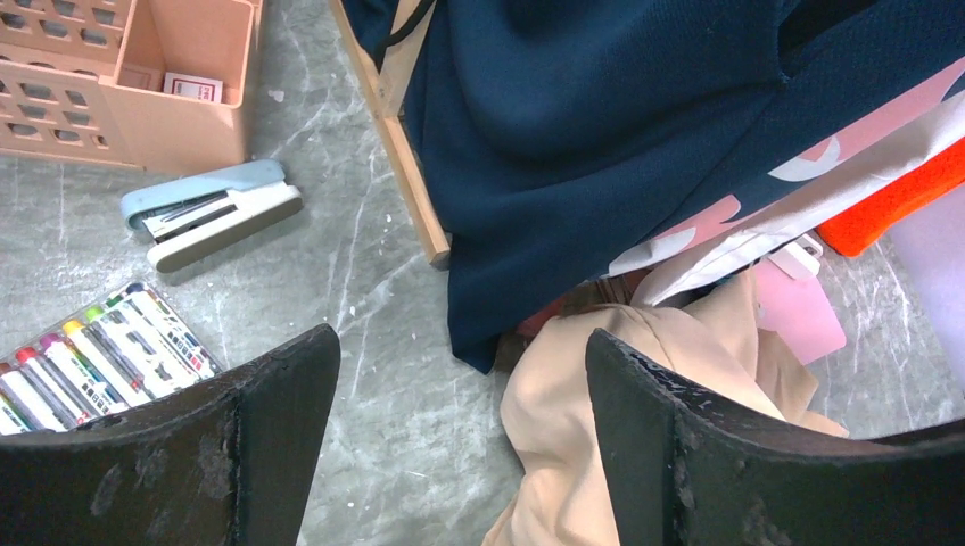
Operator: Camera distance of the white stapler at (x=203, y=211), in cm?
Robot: roughly 32.2 cm
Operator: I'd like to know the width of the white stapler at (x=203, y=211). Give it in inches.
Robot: roughly 1.9 in
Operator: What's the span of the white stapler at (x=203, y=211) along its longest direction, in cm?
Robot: roughly 9.2 cm
